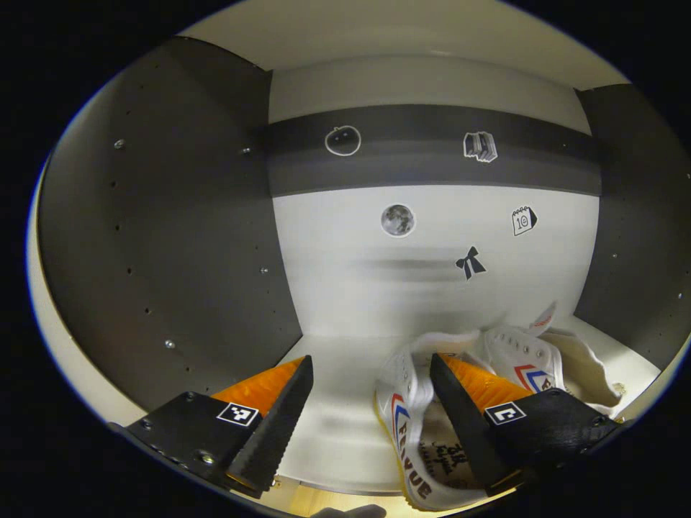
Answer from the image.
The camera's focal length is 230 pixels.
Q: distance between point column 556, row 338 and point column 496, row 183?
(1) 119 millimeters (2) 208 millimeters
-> (2) 208 millimeters
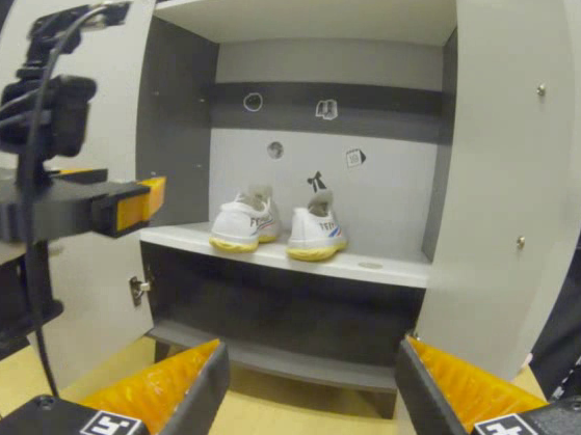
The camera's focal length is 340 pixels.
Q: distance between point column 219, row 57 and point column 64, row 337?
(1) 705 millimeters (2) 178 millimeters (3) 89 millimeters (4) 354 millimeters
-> (1) 705 millimeters
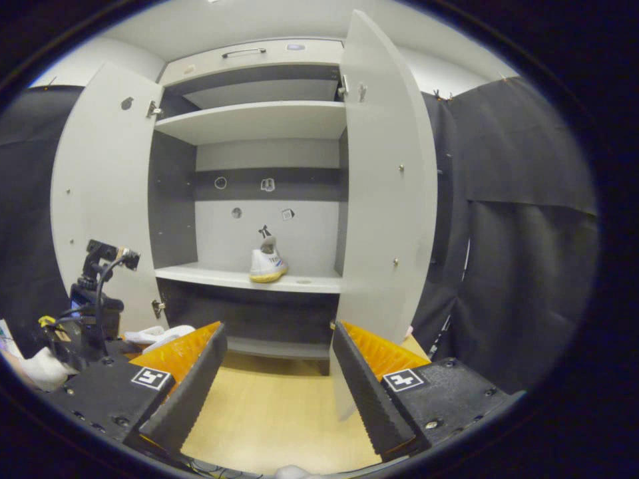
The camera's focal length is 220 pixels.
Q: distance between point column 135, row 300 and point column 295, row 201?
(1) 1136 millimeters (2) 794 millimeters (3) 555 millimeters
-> (3) 555 millimeters
